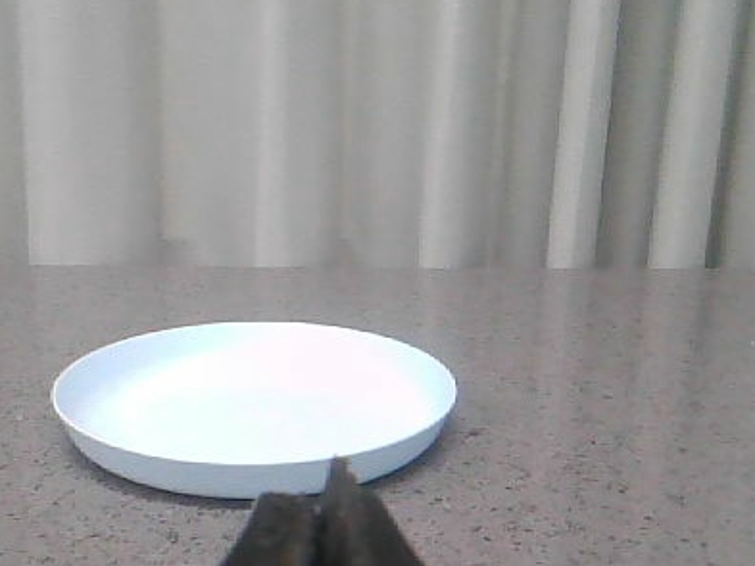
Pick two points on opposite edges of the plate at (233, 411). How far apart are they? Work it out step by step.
Real size ≈ 17.3 cm
Opposite edges: (56, 410), (448, 410)
Size in the image = 448 - 56 = 392 px
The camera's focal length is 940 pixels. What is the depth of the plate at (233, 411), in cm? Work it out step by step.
Depth = focal length × real size / size in the image = 940 × 17.3 / 392 = 41.5 cm
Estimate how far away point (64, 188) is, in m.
0.729
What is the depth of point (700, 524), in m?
0.352
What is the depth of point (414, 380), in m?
0.469
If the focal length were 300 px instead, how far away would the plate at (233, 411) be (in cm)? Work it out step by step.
Depth = focal length × real size / size in the image = 300 × 17.3 / 392 = 13.2 cm
